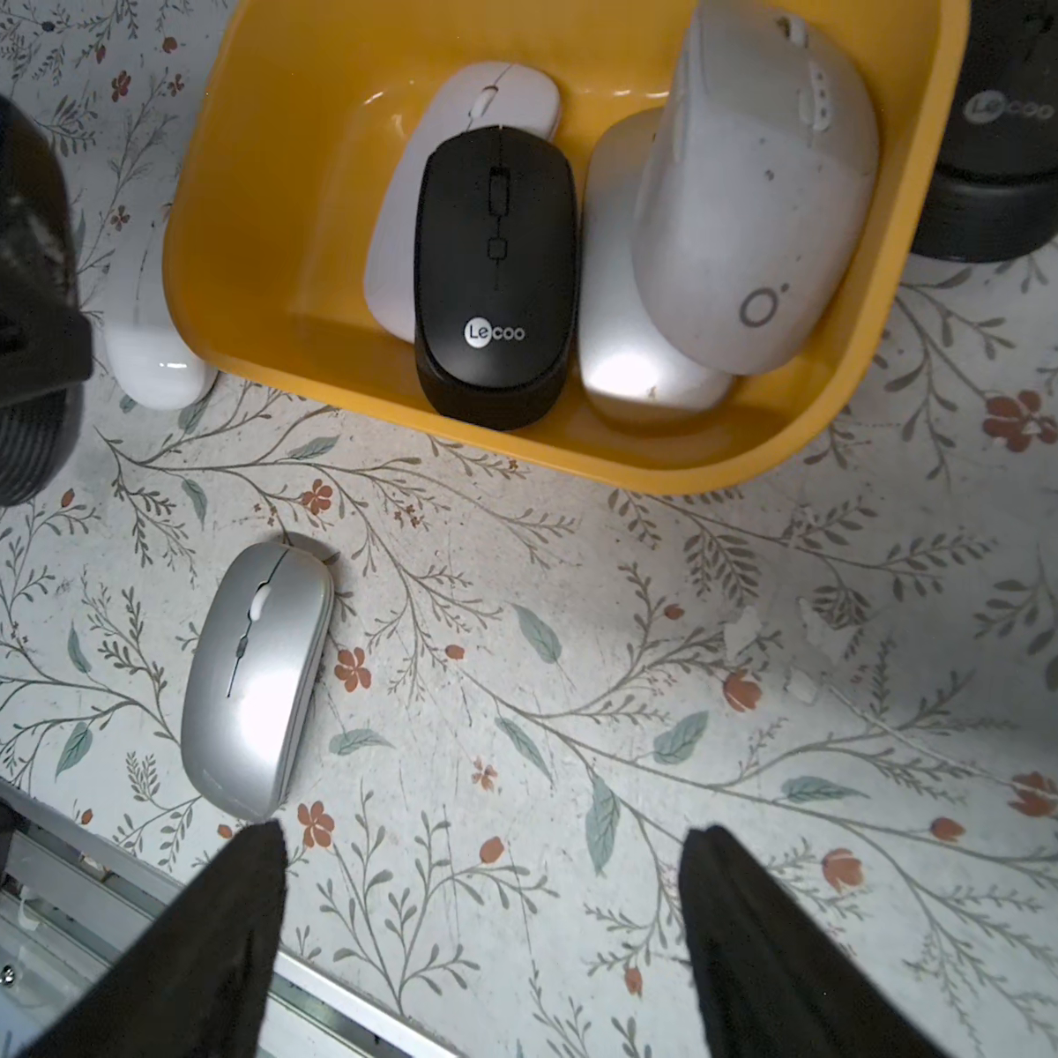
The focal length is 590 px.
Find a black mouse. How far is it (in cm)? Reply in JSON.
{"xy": [499, 200], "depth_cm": 19.4}
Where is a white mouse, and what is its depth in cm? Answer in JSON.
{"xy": [493, 93], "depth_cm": 23.0}
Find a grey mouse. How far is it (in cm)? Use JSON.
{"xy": [264, 626], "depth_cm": 25.2}
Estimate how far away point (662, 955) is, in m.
0.208
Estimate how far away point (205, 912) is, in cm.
7.3
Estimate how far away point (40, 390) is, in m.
0.138
